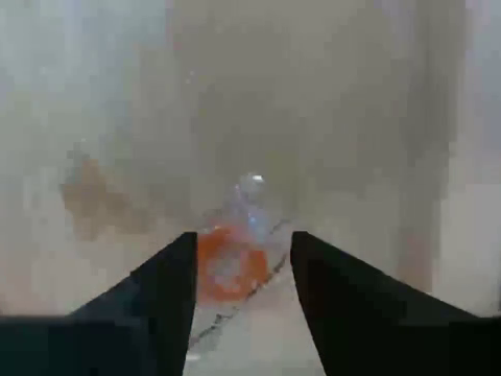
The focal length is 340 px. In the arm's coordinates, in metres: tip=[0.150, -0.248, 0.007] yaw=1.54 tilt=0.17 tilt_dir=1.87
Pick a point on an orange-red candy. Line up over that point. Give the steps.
Orange-red candy: pixel (223, 264)
Going straight down, the gripper lands at: (240, 234)
Gap right in the image ~ -0.007 m
Gap up in the image ~ -0.012 m
Image right, in the arm's axes = (cos(yaw), sin(yaw)) = (cos(1.54), sin(1.54)) = (0.031, 1.000)
Image up, in the arm's axes = (-sin(yaw), cos(yaw)) = (-1.000, 0.031)
Move = gap right * image right + gap up * image up = -0.007 * (0.031, 1.000) + (-0.012) * (-1.000, 0.031) = (0.012, -0.007) m
Goal = tip + move = (0.150, -0.248) + (0.012, -0.007) = (0.162, -0.255) m
Length of the move = sqrt(0.012**2 + (-0.007)**2) = 0.014 m
Lined up already (within 0.02 m)? 0.014 < 0.02, so yes
